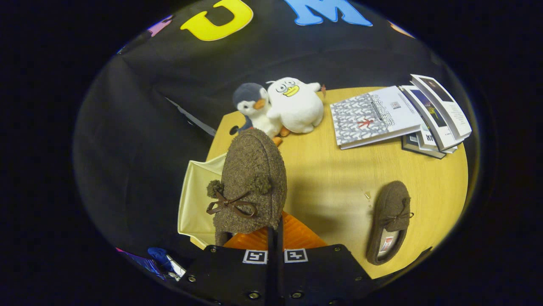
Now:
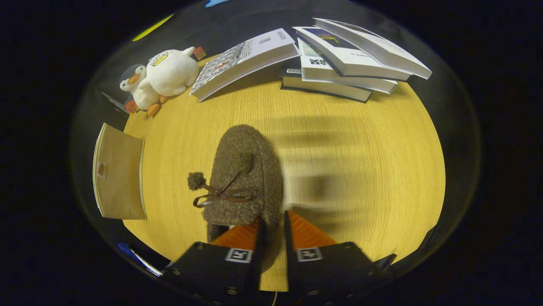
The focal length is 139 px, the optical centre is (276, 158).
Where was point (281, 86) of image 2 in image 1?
[402, 147]
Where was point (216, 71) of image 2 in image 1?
[365, 128]
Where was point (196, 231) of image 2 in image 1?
hidden
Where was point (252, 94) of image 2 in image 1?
[386, 151]
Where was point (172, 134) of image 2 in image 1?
[316, 174]
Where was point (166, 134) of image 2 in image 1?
[306, 173]
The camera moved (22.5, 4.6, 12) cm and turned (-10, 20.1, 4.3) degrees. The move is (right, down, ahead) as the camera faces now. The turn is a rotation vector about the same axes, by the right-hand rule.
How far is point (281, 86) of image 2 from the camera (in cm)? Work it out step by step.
Match in image 1: (402, 147)
Lens distortion: too large to triangulate
Depth by eye ≈ 23.0 cm
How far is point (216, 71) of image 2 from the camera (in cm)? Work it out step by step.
Match in image 1: (365, 128)
Lens distortion: too large to triangulate
Depth by eye ≈ 21.0 cm
